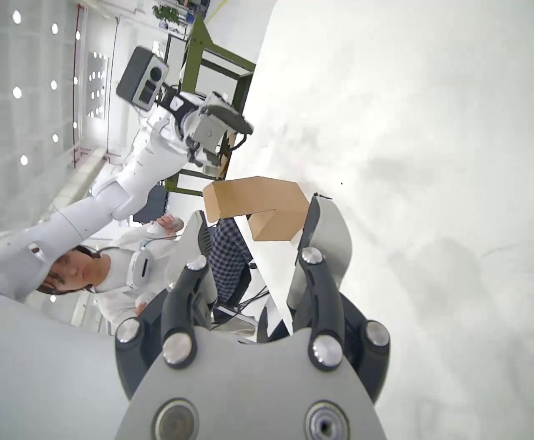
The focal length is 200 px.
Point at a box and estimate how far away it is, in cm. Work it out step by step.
Position in the image: (277, 205)
Endpoints: (255, 176), (255, 240)
Apparent size = 240 - 176 = 64 px
Actual size ≈ 10.7 cm
Distance = focal length · actual size / apparent size = 200 · 10.7 / 64 = 33.4 cm
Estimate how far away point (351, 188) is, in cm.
27.3
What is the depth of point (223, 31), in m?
2.812
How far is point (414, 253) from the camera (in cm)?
19.6
